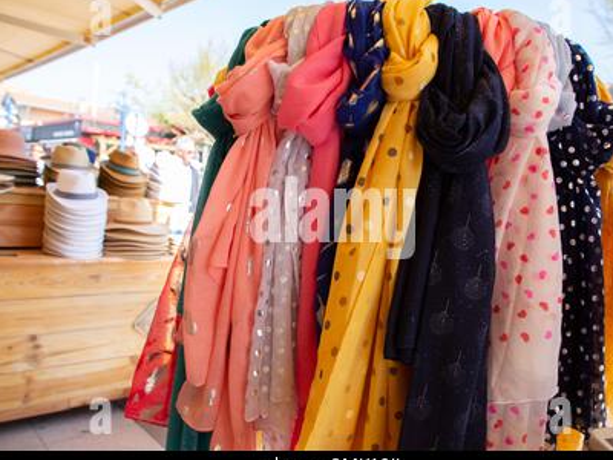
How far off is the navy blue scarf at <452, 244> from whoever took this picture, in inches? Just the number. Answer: 34.0
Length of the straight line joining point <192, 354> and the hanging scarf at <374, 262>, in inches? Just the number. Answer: 16.1
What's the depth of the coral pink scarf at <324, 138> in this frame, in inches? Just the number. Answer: 37.6
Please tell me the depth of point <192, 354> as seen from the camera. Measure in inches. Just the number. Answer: 38.1
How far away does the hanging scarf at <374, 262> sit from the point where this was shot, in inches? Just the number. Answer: 35.2
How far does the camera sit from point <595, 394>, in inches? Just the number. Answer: 39.6
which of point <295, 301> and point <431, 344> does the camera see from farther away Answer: point <295, 301>
